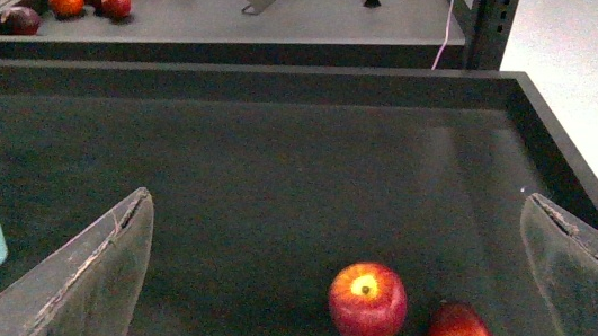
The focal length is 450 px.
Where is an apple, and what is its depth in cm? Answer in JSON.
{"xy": [368, 299], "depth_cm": 45.4}
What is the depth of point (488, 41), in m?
0.80
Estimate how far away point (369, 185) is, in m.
0.67
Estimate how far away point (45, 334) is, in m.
0.06
